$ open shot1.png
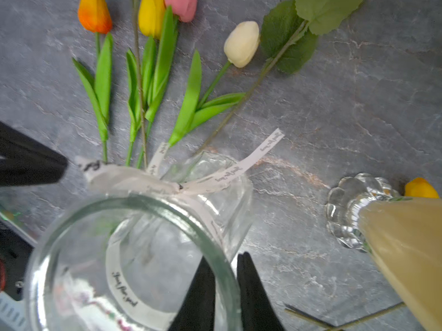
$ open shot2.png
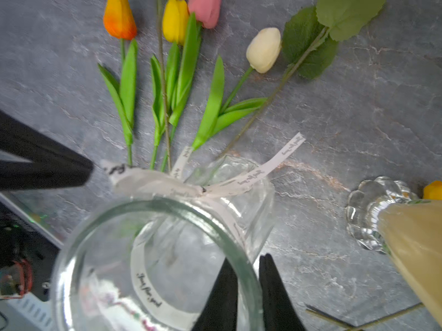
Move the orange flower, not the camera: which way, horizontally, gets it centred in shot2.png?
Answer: Right.
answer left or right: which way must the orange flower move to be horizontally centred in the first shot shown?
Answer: Right.
